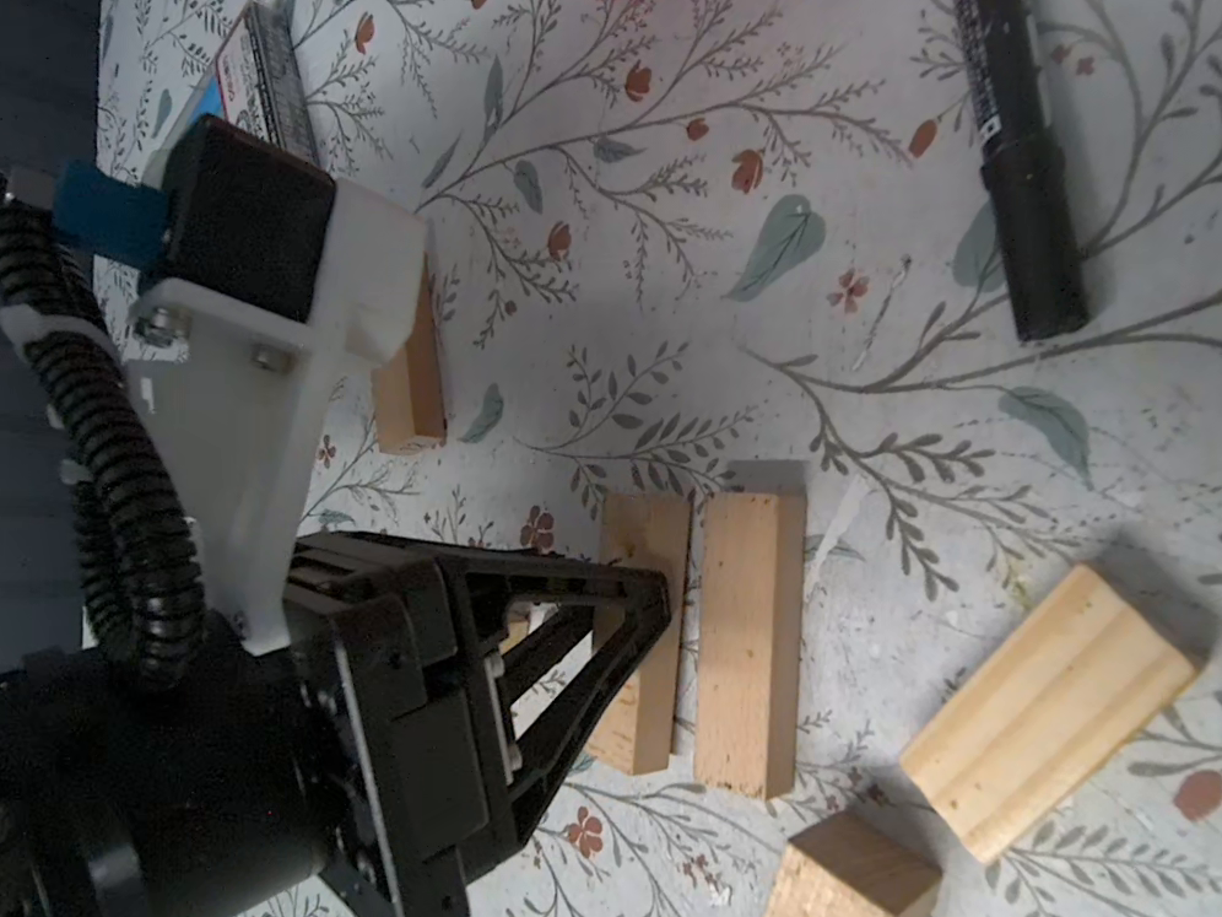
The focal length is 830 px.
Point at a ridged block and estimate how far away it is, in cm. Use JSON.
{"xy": [1044, 708], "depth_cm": 17.2}
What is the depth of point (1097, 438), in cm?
17.9
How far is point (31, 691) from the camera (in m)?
0.147
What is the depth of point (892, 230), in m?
0.209
